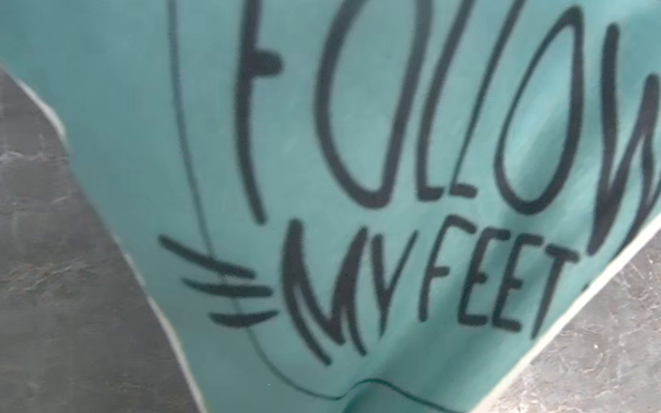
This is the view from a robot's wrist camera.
pixel (13, 316) range from camera = 16.7 centimeters
measured depth of pixel (83, 194) = 17.4 centimeters
depth to pixel (576, 387) = 18.1 centimeters
